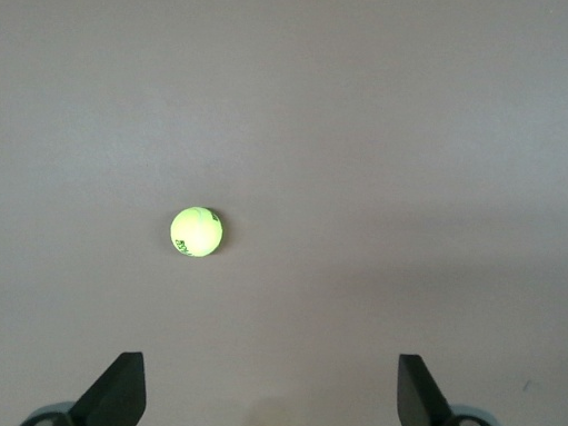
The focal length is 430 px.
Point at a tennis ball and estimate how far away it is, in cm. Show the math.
Position in the image: (197, 228)
Endpoints: (171, 231), (221, 231)
Apparent size = 221 − 171 = 50 px
Physical size ≈ 6.5 cm
Distance from the camera = focal length × physical size / apparent size = 430 × 6.5 / 50 = 55.9 cm
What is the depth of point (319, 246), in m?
0.627
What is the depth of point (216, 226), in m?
0.582
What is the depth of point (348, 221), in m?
0.624
